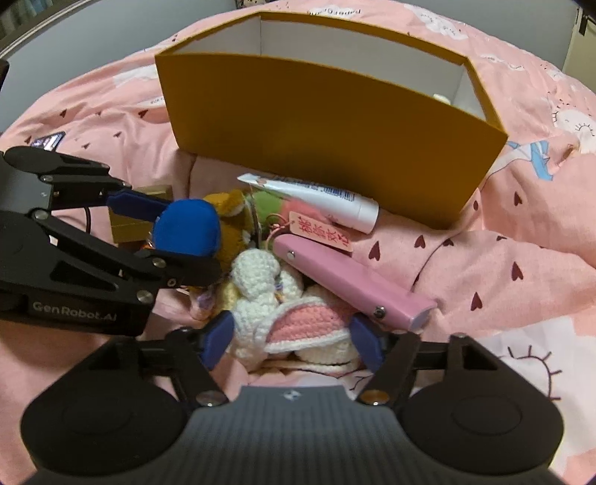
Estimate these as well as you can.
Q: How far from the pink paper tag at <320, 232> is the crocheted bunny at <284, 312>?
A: Approx. 69 mm
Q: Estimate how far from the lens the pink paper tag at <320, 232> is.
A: Approx. 200 mm
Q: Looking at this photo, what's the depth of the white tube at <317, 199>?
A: Approx. 209 mm
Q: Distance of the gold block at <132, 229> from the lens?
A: Approx. 220 mm
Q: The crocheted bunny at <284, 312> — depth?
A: Approx. 160 mm
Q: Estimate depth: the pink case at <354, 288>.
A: Approx. 146 mm
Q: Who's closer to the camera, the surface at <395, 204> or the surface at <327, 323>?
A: The surface at <327, 323>
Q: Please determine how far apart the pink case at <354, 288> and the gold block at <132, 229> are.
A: Approx. 196 mm
